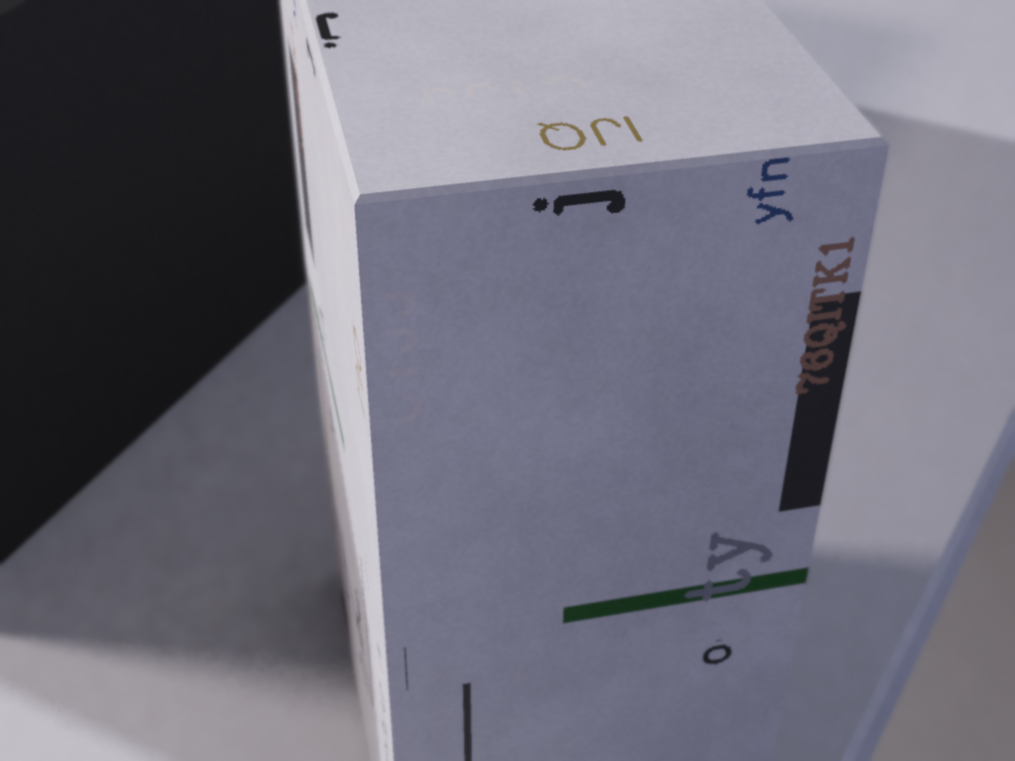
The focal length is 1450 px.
**Estimate the distance from the camera to the surface at (380, 709). Answer in cm. Leave out the unit.**
23.7

**The surface at (513, 671) and the surface at (650, 80): which of them is farther from the lens?**
surface at (513, 671)

**Tell me the distance from the camera to the surface at (665, 137). Answer in cm. Leave out the unit.**
17.1

**Find the depth of the surface at (691, 466). Answer in cm. Leave out the unit.**
19.6

